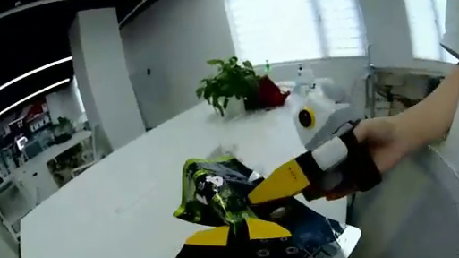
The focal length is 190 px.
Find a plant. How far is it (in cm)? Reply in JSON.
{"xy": [236, 80], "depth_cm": 102.0}
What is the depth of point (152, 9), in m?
2.693
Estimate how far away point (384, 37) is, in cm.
156.1
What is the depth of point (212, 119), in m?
1.176
